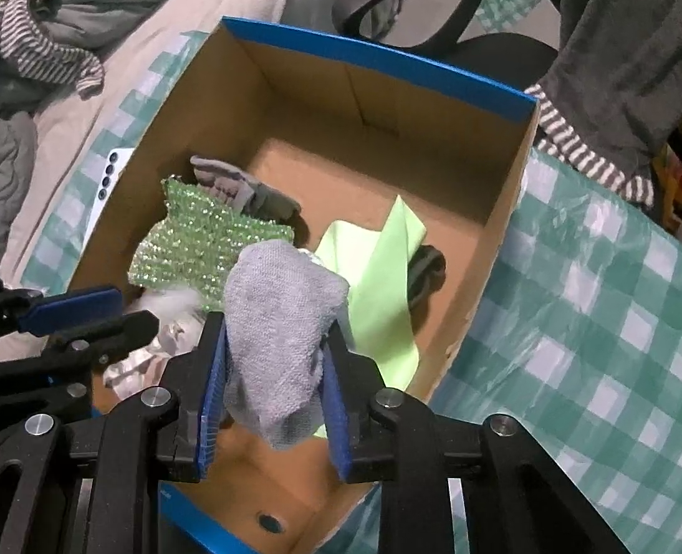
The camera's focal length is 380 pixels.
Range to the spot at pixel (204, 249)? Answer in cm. ~24 cm.
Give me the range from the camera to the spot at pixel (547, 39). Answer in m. ~0.98 m.
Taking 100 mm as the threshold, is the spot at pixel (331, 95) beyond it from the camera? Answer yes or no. Yes.
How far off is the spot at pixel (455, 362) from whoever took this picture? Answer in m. ~0.27 m.
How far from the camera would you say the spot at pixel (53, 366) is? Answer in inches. ~4 in.
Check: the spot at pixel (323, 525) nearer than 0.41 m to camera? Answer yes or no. Yes.
